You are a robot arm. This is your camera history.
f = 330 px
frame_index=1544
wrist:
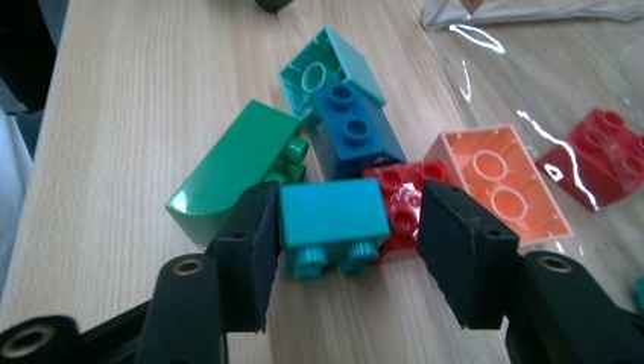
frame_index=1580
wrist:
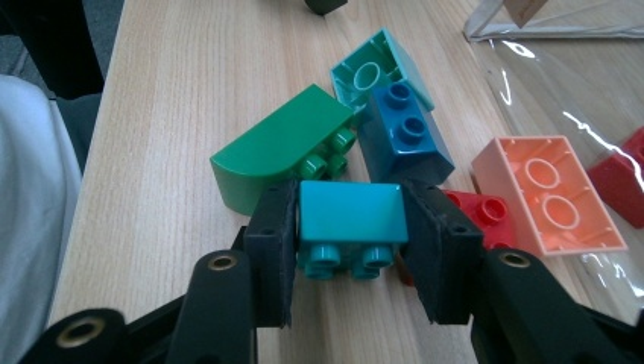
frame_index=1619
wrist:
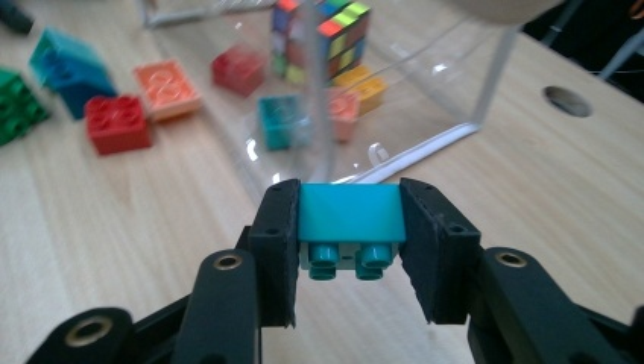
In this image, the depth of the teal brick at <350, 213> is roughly 93 millimeters.
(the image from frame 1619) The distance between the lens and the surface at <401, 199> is 95 millimeters.
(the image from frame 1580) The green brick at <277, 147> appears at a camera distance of 106 millimeters.
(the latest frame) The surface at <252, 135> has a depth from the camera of 238 millimeters.
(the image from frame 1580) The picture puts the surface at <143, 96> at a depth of 147 millimeters.
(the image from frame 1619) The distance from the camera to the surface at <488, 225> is 222 millimeters.
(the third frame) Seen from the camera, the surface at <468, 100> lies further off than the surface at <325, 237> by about 217 millimeters.
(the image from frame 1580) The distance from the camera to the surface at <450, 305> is 73 millimeters.
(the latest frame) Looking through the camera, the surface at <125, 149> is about 211 millimeters away.
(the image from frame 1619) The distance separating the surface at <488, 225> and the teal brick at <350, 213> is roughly 168 millimeters.
